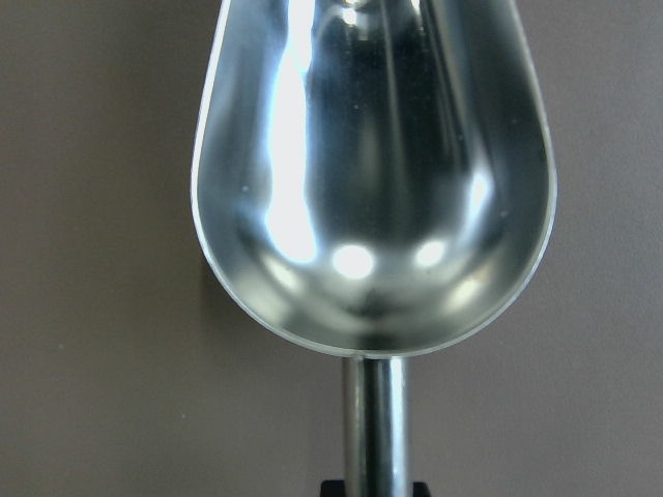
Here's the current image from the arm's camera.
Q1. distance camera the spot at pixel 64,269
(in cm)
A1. 18 cm.

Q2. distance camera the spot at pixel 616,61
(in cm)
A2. 17 cm.

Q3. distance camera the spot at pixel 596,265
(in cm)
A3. 17 cm.

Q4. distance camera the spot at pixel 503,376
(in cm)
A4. 18 cm.

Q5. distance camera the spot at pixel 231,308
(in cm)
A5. 18 cm.

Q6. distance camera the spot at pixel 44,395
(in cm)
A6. 18 cm.

